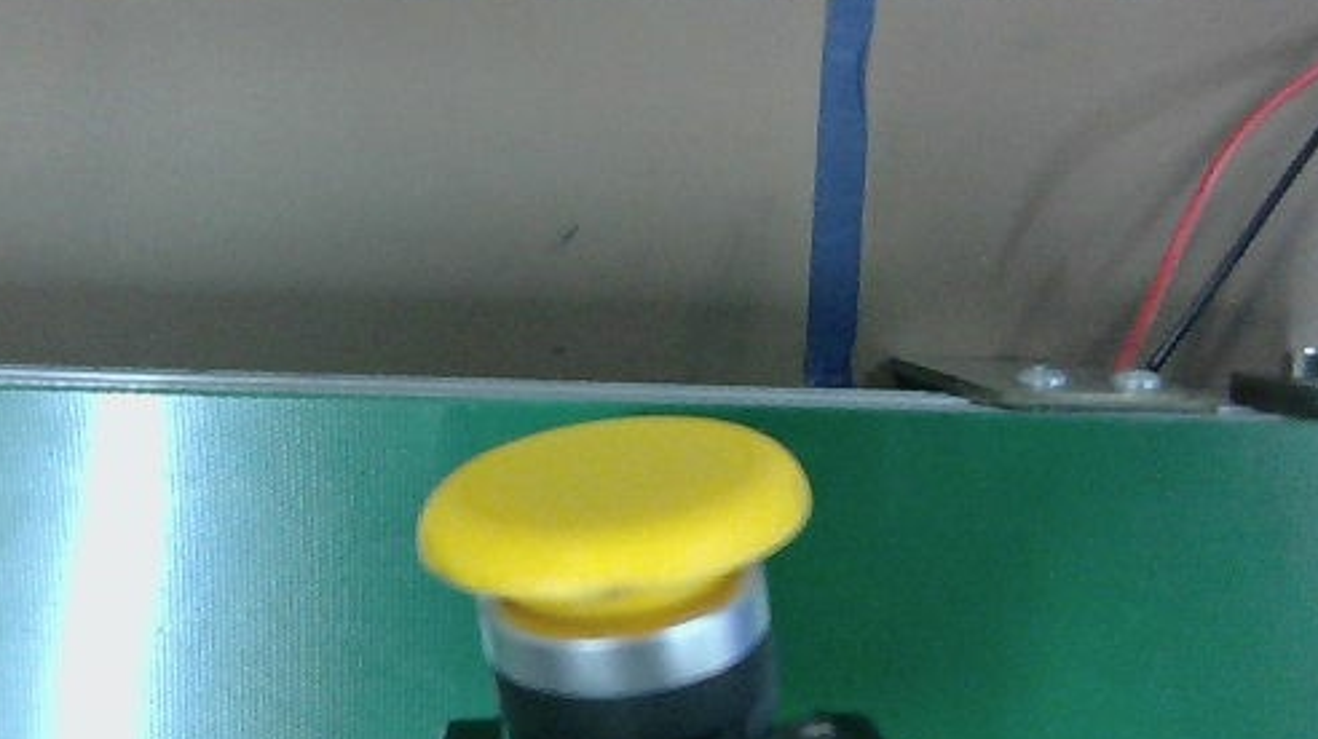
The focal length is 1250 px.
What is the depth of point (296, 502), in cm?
19.5
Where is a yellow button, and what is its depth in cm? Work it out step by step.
Position in the image: (601, 526)
Opposite edges: (424, 558), (807, 490)
Size in pixels = sqrt((807 - 424)^2 + (558 - 490)^2) = 389 px
True size: about 4.3 cm
Depth = focal length * true size / size in pixels = 1250 * 4.3 / 389 = 13.8 cm
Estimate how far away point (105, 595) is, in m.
0.20
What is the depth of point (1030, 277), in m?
0.25
